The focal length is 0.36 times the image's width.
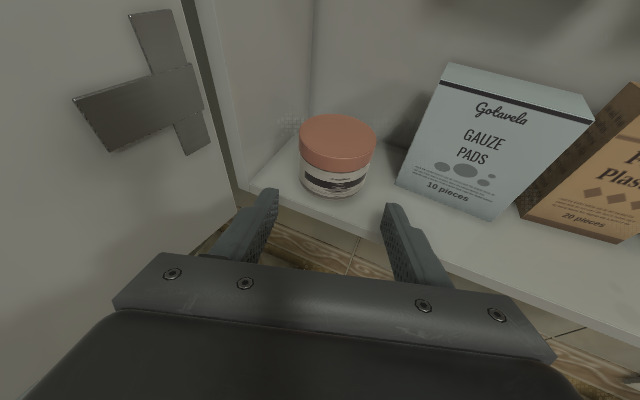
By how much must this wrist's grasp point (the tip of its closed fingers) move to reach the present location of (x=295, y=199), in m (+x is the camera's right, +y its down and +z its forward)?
(-0.026, -0.006, 0.028)

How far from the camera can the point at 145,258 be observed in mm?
136

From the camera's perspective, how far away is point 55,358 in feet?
0.388

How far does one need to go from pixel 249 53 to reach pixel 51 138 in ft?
0.345

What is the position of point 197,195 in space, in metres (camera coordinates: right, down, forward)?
(-0.074, -0.003, 0.147)

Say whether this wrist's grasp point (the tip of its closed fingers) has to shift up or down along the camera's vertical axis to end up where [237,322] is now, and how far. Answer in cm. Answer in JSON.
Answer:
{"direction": "down", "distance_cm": 2.5}

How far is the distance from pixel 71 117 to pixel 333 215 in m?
0.144

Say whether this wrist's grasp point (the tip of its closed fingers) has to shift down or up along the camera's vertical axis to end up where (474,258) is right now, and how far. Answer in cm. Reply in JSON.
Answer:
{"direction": "down", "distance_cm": 3.5}

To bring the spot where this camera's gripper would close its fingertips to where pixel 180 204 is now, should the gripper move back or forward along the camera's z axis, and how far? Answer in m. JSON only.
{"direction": "back", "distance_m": 0.024}

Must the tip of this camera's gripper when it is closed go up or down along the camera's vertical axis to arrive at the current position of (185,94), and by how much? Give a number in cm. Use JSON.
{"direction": "up", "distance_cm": 5.3}

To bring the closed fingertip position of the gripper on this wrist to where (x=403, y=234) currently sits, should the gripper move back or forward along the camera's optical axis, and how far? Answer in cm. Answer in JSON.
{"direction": "back", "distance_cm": 3.8}

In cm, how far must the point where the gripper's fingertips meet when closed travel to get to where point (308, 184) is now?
3.4

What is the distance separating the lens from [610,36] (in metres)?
0.146

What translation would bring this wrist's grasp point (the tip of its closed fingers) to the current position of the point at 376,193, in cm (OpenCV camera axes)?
(4.0, -1.1, 4.0)

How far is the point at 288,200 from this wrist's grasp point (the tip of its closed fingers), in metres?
0.044

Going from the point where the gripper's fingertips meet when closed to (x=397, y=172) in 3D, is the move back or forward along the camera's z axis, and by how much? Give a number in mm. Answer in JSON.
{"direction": "forward", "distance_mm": 60}

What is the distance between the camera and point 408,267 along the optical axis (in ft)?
0.348

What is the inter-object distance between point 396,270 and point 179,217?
125mm

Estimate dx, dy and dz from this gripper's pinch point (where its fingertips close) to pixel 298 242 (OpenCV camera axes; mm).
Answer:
(-52, 82, 342)

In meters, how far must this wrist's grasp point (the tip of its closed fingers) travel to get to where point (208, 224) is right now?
0.085
